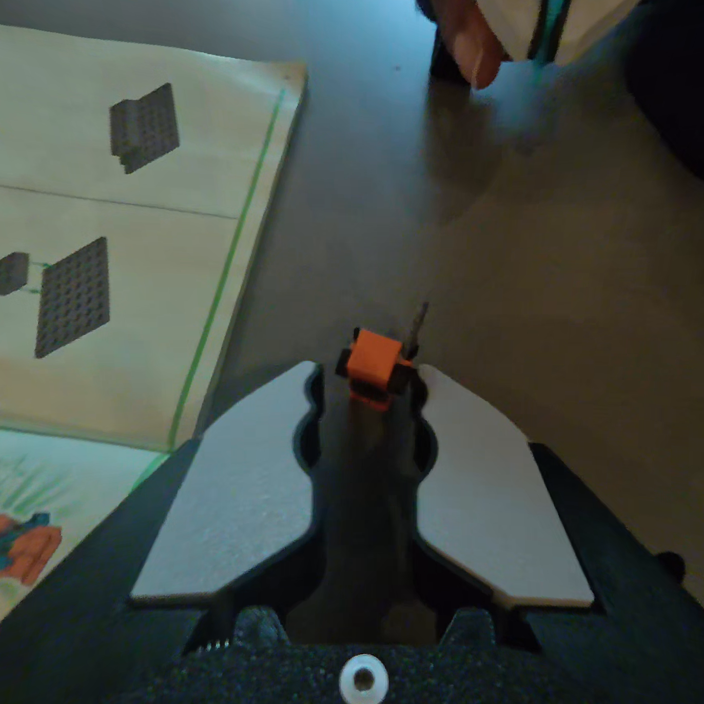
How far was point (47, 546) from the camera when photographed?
11.0cm

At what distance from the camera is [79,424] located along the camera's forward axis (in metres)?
0.145

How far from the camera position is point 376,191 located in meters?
0.196

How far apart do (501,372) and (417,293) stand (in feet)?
0.153

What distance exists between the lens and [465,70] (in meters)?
0.145

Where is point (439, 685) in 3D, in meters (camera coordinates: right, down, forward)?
(0.010, 0.040, 0.044)

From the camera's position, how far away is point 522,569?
62 mm

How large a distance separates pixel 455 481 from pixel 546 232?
0.147 m

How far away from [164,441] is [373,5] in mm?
257

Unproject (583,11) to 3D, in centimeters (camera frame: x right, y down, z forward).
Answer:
(5.0, -7.1, 9.5)

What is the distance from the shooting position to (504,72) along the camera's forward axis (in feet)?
0.755

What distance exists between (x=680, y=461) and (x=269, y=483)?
15.0 centimetres

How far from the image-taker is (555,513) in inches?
2.81

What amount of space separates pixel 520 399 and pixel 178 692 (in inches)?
5.45

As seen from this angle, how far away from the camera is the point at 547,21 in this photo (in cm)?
9.8

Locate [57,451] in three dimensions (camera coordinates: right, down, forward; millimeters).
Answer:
(-92, 33, 131)

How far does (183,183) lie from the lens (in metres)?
0.194
